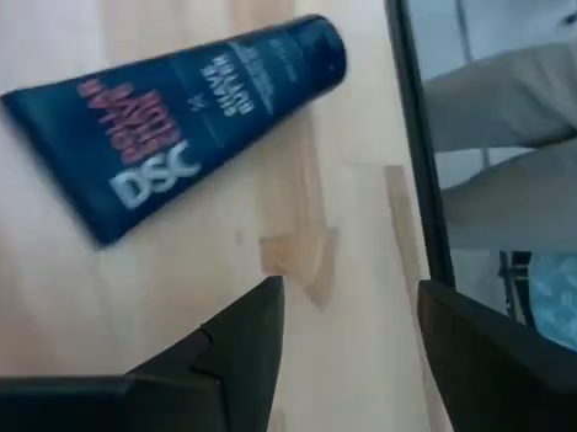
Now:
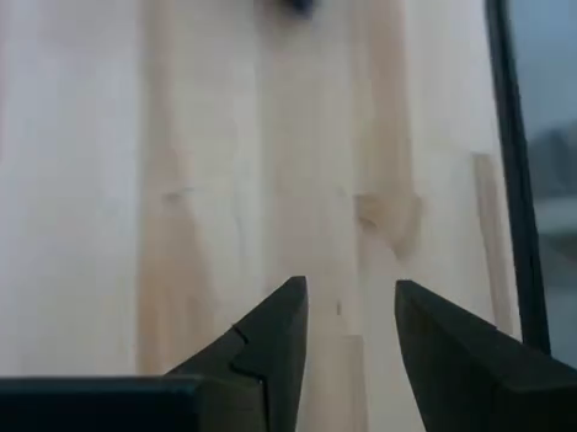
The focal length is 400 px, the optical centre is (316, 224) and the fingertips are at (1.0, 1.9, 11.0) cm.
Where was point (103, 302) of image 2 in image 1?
out of view
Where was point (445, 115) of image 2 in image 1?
[352, 124]
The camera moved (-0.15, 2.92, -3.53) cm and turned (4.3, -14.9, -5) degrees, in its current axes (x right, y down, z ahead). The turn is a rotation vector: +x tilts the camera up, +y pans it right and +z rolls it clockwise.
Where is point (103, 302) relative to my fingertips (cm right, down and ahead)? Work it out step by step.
In image 1: out of view, so can't triangulate
Depth by eye: about 13.4 cm
Right of the camera = (x - centre x) * depth / focal length = (103 - 316) * 13.4 / 400 = -7.1 cm
Down from the camera = (y - centre y) * depth / focal length = (302 - 224) * 13.4 / 400 = 2.6 cm
From the fingertips = (right, down, depth) - fingertips = (-7.1, 2.6, 13.4) - (1.0, 1.9, 11.0) = (-8.1, 0.7, 2.4) cm
Between the fingers? no
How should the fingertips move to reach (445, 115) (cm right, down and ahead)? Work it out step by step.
In image 1: (352, 124)
Lens distortion: small
With the camera's turn undone = (352, 124) rotated by (-4.3, 14.9, 5) degrees = (468, 159)
Shift in y = 159 - 115 = 44 px
Pixels from centre = 159 - 224 = -65 px
Depth = (focal length * move down - pixels from centre * move ahead) / shift = (400 * 2.92 - (-65) * (-3.53)) / 44 = (1168 - 229.45) / 44 = 938.55 / 44 = 21.3 cm
Right of the camera = (x - centre x) * depth / focal length = (445 - 316) * 21.3 / 400 = 6.9 cm
Down from the camera = (y - centre y) * depth / focal length = (115 - 224) * 21.3 / 400 = -5.8 cm
From the fingertips = (right, down, depth) - fingertips = (6.9, -5.8, 21.3) - (1.0, 1.9, 11.0) = (5.9, -7.7, 10.3) cm
Between the fingers? no
